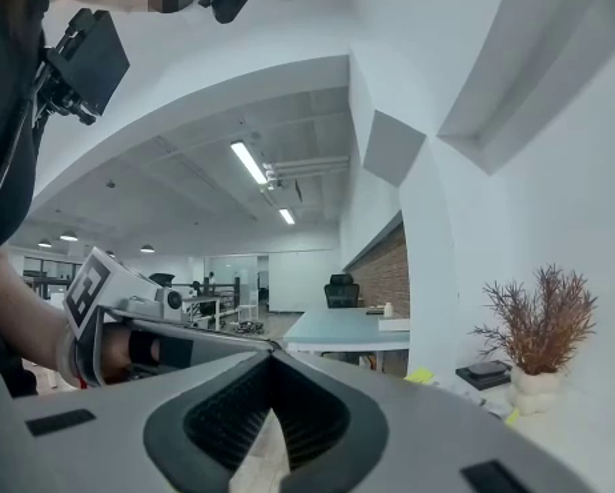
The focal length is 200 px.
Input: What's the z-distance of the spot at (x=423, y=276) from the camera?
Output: 0.758 m
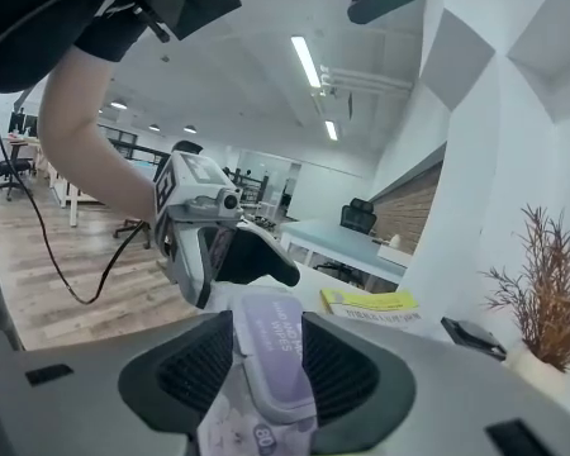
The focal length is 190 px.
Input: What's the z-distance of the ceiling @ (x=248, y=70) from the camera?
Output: 3.108 m
